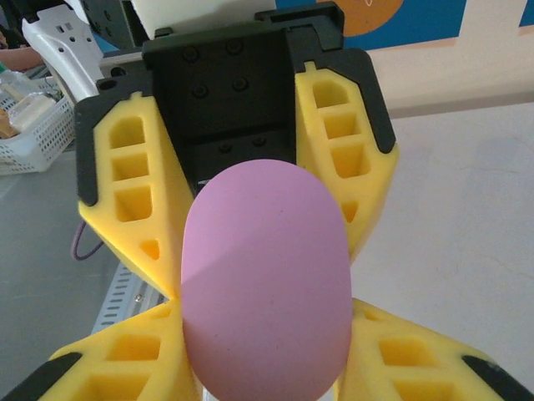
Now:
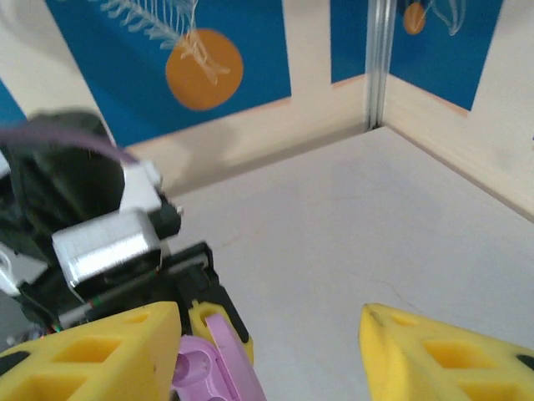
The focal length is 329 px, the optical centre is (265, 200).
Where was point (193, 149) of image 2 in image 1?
hidden
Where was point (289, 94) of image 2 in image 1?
[455, 34]
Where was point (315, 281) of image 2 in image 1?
[439, 252]
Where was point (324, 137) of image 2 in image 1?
[484, 99]
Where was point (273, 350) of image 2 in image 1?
hidden
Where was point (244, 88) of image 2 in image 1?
[402, 15]
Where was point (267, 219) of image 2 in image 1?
hidden
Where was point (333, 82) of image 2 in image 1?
[523, 24]
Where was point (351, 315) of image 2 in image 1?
[481, 305]
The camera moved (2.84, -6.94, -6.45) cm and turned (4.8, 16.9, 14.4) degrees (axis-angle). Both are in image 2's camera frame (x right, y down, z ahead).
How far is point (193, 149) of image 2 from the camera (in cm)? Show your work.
In image 1: hidden, so can't triangulate
Depth by eye ≈ 77.2 cm
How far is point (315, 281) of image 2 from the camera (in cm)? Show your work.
In image 1: (439, 252)
Lens distortion: small
Without the rotation = (439, 252) rotated by (-4.8, -16.9, -14.4) degrees = (341, 244)
Parallax in y = 244 - 281 = -37 px
Pixels from centre = 244 - 200 = 44 px
Depth = (focal length * move down - pixels from centre * move ahead) / parallax = (329 * (-6.94) - 44 * (-6.45)) / (-37) = (-2283.26 - (-283.8)) / (-37) = -1999.46 / (-37) = 54.0 cm
